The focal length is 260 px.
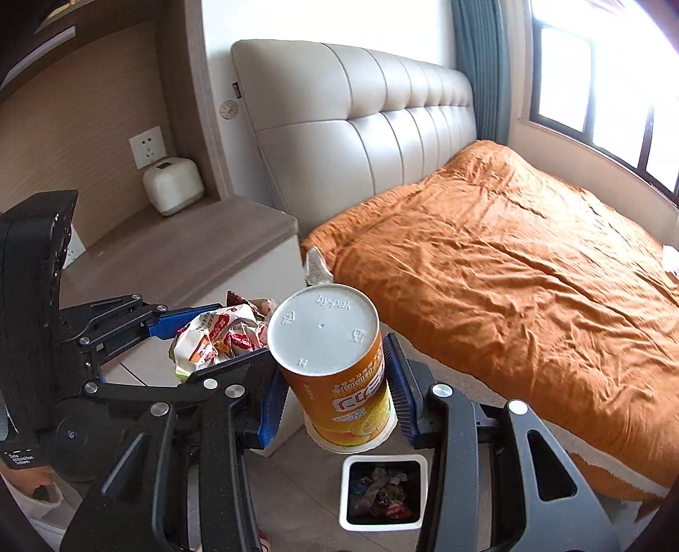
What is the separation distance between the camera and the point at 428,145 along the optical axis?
0.987 metres

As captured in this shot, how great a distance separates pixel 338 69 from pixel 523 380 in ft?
2.996

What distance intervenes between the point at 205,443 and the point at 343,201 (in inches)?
28.74

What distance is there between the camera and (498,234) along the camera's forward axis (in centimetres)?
76.3

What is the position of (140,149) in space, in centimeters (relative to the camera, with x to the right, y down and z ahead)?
(-46.3, -30.3, 42.2)

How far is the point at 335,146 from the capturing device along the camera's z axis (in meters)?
0.647

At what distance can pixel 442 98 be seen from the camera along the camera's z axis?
103.3 centimetres

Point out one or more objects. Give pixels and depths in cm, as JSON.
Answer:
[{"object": "orange drink cup", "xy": [340, 382], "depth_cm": 7.9}]

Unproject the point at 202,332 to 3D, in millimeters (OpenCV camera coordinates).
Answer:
(-76, 30, 131)

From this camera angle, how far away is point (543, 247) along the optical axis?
2.319 ft

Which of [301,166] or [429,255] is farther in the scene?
[429,255]

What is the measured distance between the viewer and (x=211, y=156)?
0.395 metres

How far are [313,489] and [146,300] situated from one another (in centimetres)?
80.8

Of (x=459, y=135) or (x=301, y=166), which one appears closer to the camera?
(x=301, y=166)

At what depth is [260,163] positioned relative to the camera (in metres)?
0.637

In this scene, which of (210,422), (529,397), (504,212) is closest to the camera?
(210,422)

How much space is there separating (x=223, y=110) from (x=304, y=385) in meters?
0.695

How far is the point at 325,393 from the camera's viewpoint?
8.2 cm
